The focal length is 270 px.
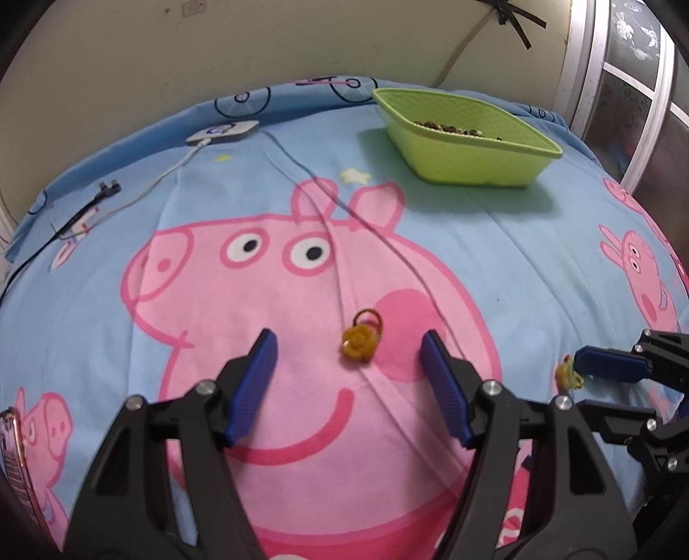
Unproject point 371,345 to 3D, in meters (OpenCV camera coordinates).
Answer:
(0.011, 0.032, 0.113)

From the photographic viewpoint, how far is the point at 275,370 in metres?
0.11

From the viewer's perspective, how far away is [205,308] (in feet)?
0.43

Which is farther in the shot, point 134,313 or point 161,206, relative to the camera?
point 161,206

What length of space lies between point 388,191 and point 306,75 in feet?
0.85

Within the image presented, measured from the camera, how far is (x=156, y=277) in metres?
0.14

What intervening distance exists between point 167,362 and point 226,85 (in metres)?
0.35

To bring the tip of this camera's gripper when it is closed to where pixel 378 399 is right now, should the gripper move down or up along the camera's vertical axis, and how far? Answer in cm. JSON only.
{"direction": "down", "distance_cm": 1.9}

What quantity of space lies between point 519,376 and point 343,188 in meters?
0.17

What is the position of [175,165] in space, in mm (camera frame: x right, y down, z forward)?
(-193, -121, 236)

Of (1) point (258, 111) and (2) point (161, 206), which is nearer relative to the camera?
(2) point (161, 206)

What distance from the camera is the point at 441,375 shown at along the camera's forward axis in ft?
0.30

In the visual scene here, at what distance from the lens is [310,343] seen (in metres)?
0.12

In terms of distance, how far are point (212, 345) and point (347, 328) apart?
0.227 ft

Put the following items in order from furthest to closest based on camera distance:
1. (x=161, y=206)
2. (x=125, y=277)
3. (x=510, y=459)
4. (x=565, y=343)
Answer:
(x=161, y=206) → (x=125, y=277) → (x=565, y=343) → (x=510, y=459)

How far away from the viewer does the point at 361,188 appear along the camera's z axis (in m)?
0.20

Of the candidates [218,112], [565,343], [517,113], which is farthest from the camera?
[517,113]

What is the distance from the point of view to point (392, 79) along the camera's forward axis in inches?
13.17

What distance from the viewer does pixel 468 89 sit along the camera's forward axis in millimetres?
362

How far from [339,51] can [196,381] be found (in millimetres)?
415

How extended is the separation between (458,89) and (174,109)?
0.45 m

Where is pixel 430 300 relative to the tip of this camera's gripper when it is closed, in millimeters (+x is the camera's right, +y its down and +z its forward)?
(44, -21, 5)

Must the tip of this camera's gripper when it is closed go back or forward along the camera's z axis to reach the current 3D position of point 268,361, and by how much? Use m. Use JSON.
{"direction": "back", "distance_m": 0.025}

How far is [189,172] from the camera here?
22.7 centimetres

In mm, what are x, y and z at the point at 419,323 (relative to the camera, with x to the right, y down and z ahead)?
(35, 25, 127)

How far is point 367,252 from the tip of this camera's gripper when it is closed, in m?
0.06

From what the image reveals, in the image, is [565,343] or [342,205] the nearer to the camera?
[565,343]
